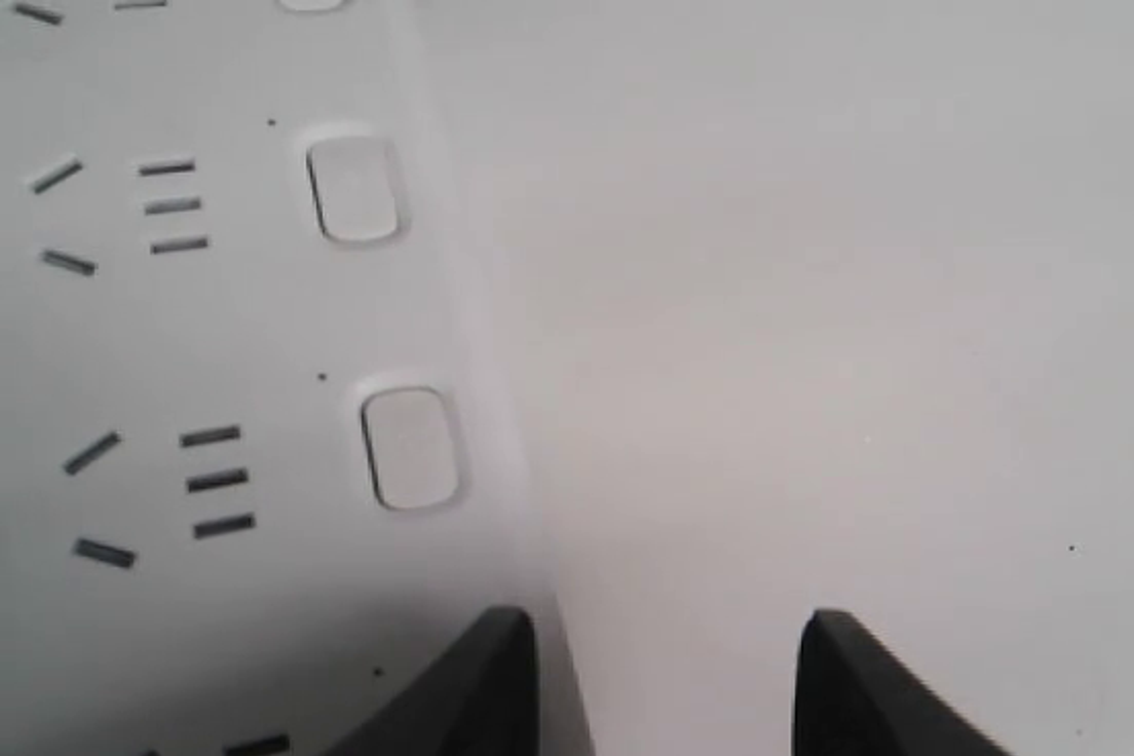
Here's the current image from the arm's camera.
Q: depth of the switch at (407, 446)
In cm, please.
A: 14.5 cm
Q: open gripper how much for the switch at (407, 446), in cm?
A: 1.3 cm
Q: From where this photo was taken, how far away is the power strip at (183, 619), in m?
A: 0.132 m
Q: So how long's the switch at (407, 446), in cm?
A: 1.9 cm
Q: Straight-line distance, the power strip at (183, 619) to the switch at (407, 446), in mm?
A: 36 mm
